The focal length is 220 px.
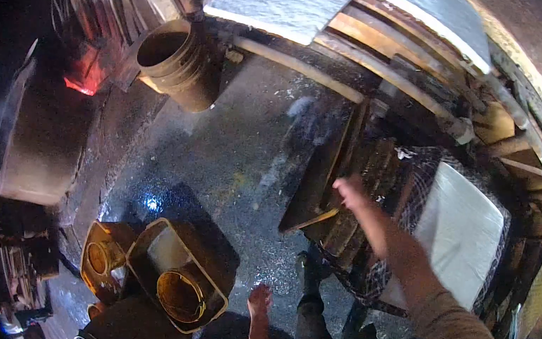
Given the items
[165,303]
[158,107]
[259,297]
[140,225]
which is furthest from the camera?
[158,107]

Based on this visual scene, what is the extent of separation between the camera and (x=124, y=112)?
4.576 ft

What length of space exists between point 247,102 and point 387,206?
3.286 ft

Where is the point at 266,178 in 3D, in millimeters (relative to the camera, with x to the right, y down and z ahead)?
(-24, 49, 1244)

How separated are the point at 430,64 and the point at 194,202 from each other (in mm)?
1545

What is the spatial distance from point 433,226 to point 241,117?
1.150 metres

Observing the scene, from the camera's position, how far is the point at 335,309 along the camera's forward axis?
107.8 cm

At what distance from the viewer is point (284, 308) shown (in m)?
1.097

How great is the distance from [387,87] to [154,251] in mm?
1608

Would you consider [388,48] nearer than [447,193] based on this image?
No

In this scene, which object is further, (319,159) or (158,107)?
(158,107)

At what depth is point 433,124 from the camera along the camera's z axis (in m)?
0.895

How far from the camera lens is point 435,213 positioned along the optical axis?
0.551m

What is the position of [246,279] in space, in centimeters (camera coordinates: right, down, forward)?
(-15.6, 62.1, 113.3)

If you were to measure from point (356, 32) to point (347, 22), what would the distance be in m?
0.096

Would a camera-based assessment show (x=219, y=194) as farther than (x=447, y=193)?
Yes

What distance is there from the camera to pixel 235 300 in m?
1.120

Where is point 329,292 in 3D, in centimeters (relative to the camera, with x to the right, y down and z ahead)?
(32.3, 71.7, 109.3)

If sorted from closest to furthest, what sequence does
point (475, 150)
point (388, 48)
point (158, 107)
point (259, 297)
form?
point (259, 297), point (475, 150), point (388, 48), point (158, 107)

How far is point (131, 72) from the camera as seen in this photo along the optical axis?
984 millimetres

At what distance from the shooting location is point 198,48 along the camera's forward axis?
2.866ft

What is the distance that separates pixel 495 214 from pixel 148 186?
6.094ft

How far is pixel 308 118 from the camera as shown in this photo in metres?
1.269
